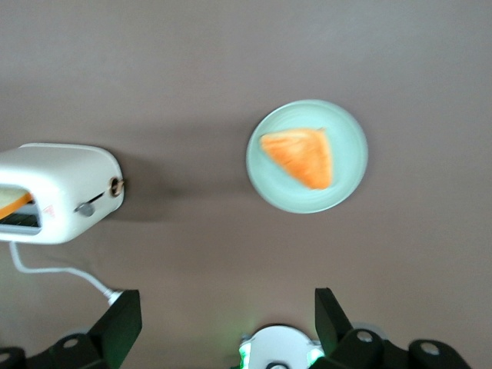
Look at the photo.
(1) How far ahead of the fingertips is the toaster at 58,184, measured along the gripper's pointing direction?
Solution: 29.1 centimeters.
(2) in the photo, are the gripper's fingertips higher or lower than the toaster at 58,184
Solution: Lower.
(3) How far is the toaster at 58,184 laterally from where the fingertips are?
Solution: Left by 28.0 centimeters.
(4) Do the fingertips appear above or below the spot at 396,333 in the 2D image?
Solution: Above.
